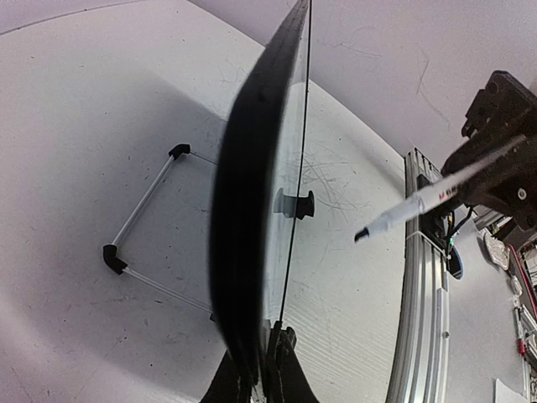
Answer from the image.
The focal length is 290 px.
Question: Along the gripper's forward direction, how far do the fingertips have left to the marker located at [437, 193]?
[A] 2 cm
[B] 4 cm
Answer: [B] 4 cm

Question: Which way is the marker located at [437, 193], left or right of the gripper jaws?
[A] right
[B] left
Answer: [A] right

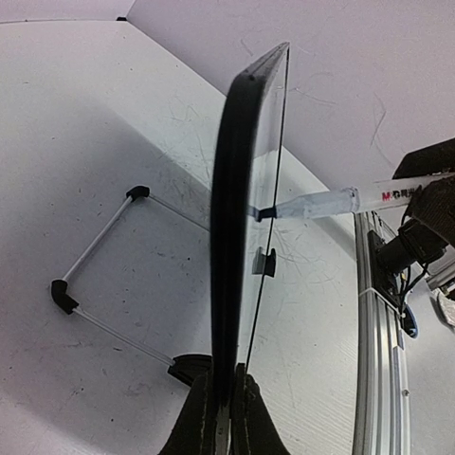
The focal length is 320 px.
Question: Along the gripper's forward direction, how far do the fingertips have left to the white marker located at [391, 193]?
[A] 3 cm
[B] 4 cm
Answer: [B] 4 cm

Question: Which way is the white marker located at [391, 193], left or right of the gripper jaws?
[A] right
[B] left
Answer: [A] right

